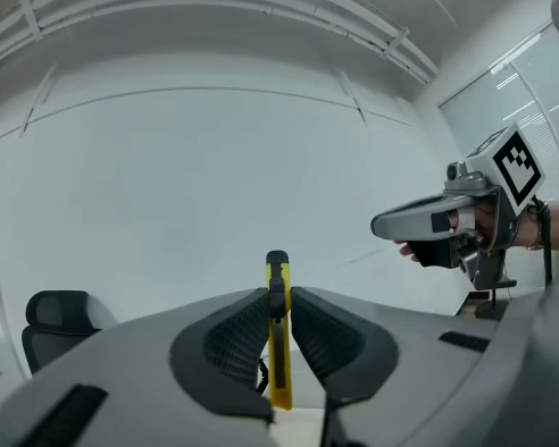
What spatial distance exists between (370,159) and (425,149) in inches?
44.74

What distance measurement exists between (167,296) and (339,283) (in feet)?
2.510

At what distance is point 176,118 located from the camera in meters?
0.685

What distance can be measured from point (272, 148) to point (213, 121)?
13.25 inches

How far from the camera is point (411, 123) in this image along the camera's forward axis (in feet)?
4.878

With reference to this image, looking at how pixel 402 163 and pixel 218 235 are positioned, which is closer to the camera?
pixel 218 235

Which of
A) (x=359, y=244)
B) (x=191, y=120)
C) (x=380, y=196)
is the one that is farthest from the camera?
(x=380, y=196)

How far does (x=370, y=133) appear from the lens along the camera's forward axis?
1.139 m

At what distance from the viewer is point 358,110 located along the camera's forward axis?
1.159 meters

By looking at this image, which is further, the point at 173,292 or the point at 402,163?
the point at 402,163

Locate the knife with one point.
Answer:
(278,343)

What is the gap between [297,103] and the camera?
0.949 meters

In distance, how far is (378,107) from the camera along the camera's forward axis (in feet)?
4.235

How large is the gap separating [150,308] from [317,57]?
2.247 metres

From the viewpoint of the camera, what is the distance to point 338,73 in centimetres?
123.2

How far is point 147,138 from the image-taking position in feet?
2.044

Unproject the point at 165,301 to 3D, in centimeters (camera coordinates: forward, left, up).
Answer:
(56.4, 43.4, -30.8)

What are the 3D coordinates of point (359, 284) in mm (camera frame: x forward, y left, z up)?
(860, -428, -333)
